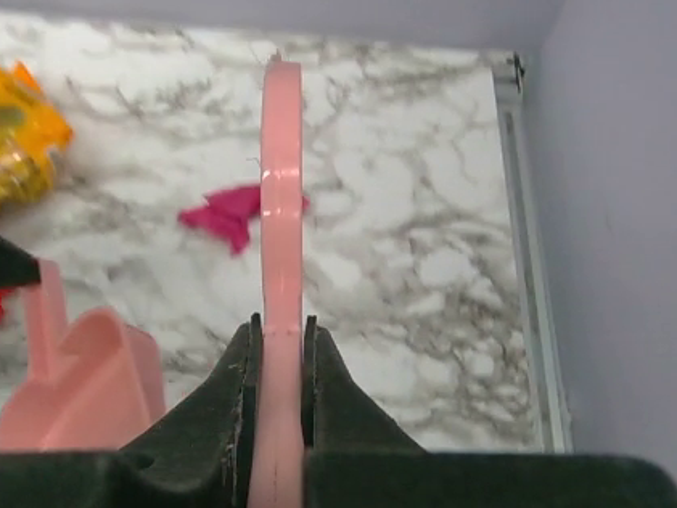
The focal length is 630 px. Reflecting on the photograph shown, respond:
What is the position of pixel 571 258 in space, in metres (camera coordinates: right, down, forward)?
(0.225, 0.004, 0.619)

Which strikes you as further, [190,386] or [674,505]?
[190,386]

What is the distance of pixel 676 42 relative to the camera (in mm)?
480

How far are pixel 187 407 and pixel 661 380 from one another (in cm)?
47.2

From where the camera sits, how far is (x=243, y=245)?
0.591 m

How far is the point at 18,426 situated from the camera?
1.115 feet

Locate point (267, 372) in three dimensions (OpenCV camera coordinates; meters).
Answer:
(-0.012, 0.021, 0.110)

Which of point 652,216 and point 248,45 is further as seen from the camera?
point 248,45

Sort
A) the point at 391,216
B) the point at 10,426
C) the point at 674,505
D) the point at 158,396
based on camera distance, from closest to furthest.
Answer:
the point at 674,505
the point at 158,396
the point at 10,426
the point at 391,216

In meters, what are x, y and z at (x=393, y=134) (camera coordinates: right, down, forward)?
(0.057, -0.126, 0.668)

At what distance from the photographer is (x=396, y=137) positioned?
2.187ft

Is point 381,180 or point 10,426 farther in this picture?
point 381,180

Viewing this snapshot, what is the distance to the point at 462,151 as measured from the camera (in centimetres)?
67.0

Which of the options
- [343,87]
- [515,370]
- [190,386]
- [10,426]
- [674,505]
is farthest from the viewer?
[343,87]

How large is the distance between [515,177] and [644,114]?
176 millimetres

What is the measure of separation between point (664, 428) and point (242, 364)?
1.488ft

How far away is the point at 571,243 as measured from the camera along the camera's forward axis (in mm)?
622

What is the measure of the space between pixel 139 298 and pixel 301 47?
33.4cm

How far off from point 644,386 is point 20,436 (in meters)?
0.444

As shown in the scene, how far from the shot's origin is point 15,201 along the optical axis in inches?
21.55

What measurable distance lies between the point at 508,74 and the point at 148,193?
1.404 feet

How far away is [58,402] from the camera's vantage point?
0.341 m

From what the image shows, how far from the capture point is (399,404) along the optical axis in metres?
0.552
